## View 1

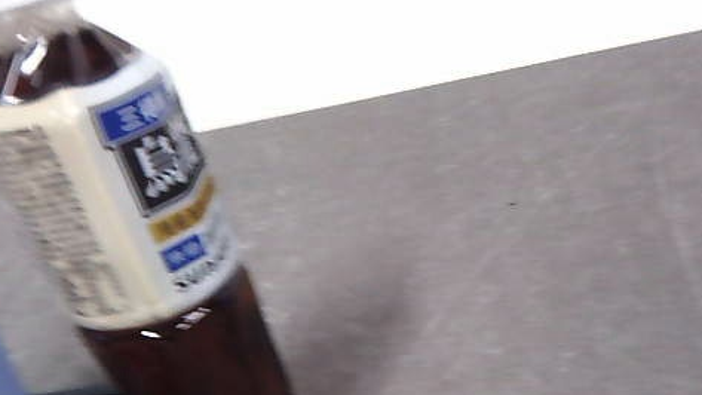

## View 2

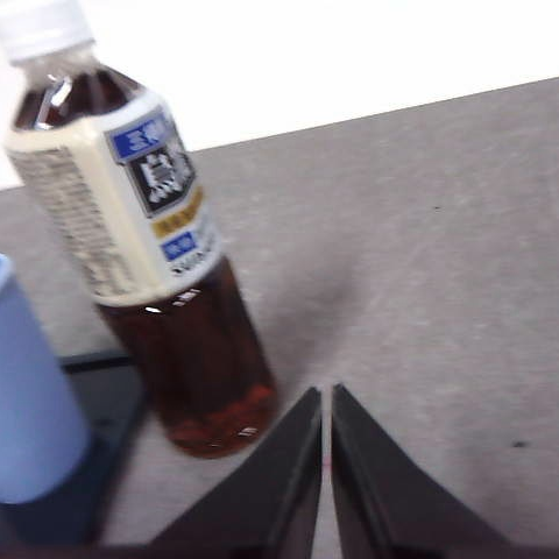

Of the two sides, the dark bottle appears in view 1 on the left.
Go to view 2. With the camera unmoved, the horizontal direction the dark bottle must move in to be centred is right.
